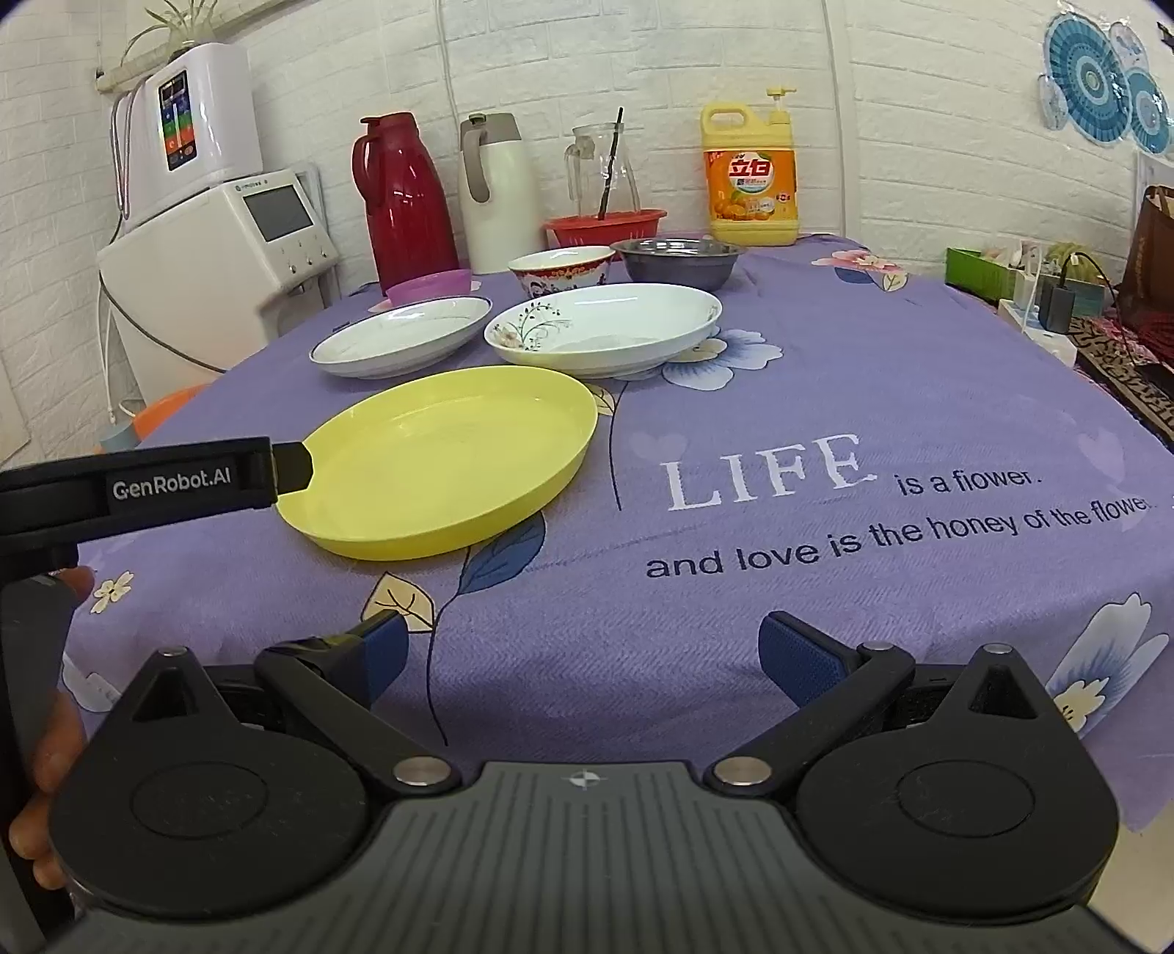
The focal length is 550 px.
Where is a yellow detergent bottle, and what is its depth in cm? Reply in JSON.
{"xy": [752, 153], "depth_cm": 69.7}
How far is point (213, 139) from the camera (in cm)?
62.1
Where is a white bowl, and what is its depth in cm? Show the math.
Pixel: (613, 329)
Endpoints: (490, 345), (718, 318)
Size in pixels = sqrt((718 - 490)^2 + (345 - 318)^2) = 230 px
Physical size: about 17.2 cm
Distance from the camera = focal length * physical size / size in pixels = 550 * 17.2 / 230 = 41.1 cm
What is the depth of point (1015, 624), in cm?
14.7
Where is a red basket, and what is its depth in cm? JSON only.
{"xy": [577, 230], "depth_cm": 72.6}
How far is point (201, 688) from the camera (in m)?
0.06
